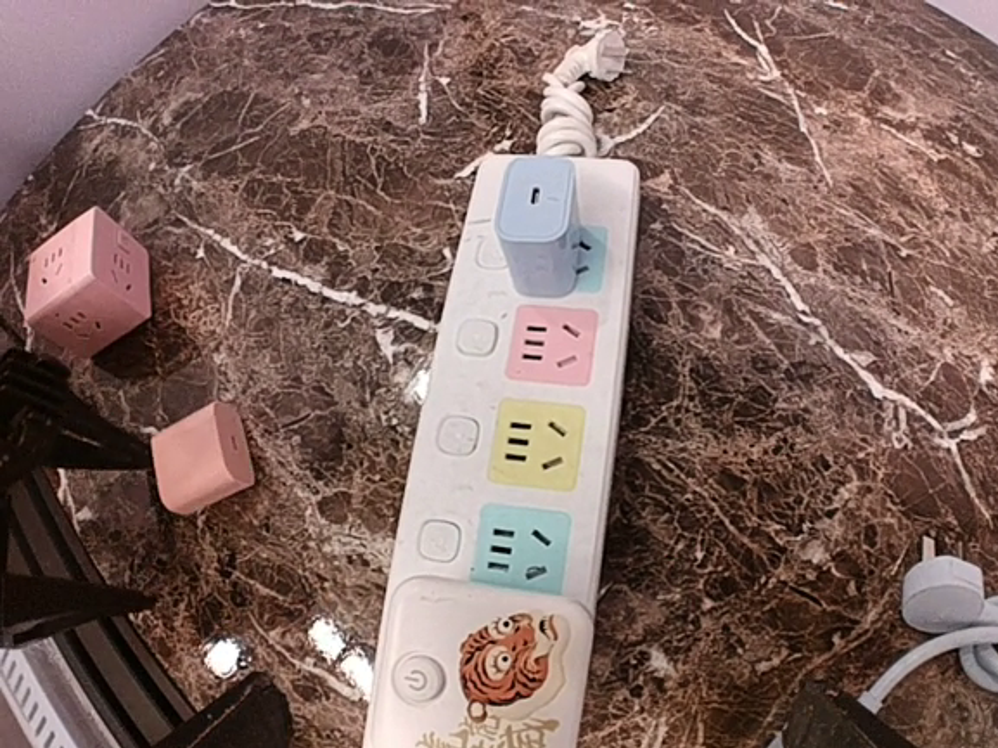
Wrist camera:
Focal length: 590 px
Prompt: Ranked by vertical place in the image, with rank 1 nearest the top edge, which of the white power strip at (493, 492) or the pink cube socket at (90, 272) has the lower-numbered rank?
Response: The pink cube socket

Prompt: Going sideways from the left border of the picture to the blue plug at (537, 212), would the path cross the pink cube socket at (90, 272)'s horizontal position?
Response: Yes

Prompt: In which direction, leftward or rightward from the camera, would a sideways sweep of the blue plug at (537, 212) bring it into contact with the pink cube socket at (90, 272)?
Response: Leftward

